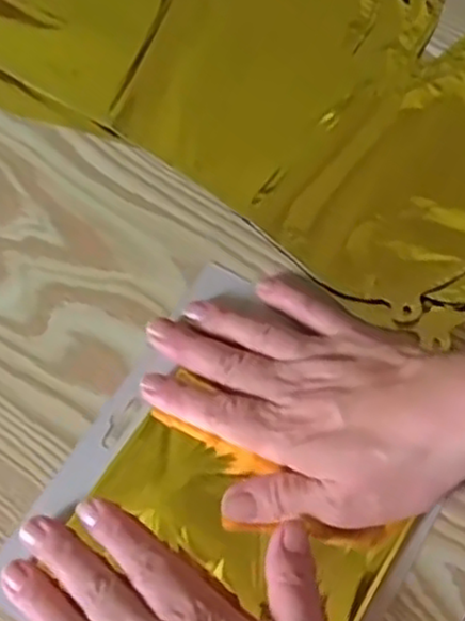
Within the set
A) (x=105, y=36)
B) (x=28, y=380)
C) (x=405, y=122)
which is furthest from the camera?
(x=105, y=36)

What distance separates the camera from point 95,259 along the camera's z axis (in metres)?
0.430

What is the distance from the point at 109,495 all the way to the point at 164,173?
7.27 inches

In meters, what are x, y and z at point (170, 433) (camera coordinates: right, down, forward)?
(-0.030, 0.060, 0.380)

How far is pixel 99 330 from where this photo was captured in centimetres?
40.9

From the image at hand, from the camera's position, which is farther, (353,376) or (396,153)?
(396,153)

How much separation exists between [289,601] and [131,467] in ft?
0.349

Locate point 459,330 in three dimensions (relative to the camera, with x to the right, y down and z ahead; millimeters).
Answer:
(114, 10, 381)

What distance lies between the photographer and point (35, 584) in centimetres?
34.0

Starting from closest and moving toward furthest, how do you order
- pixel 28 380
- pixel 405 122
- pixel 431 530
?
1. pixel 431 530
2. pixel 28 380
3. pixel 405 122

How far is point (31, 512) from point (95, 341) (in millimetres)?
90

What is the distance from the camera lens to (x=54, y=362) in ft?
1.325

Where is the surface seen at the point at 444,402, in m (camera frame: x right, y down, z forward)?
(0.087, 0.038, 0.309)

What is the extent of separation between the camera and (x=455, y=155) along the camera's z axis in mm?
430

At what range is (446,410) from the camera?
30.6 centimetres

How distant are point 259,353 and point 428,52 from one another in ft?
0.768

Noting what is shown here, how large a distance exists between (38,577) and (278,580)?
4.23 inches

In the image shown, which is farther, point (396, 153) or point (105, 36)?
point (105, 36)

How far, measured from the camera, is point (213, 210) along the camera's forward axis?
1.429 feet

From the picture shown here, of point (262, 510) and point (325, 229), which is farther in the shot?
point (325, 229)

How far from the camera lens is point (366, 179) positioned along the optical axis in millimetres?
432

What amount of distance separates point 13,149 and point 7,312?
0.109 meters

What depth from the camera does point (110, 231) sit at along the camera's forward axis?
0.439m
